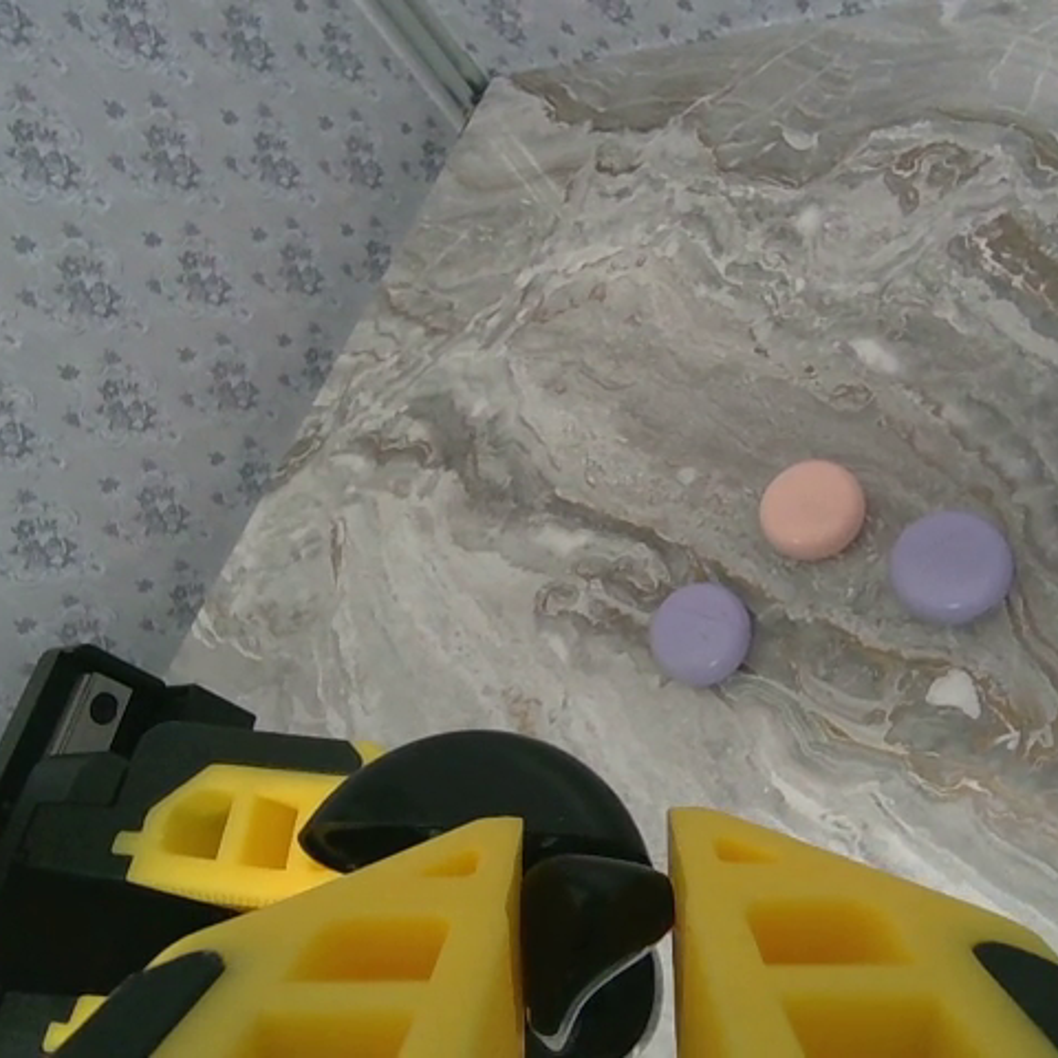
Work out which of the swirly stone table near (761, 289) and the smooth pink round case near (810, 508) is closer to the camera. Pretty sure it's the smooth pink round case.
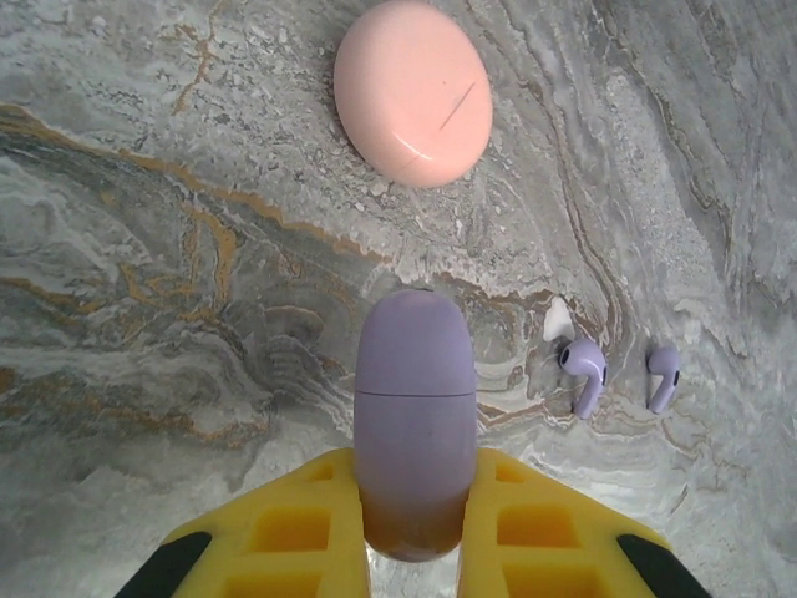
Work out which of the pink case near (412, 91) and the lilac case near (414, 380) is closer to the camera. Pretty sure it's the lilac case.
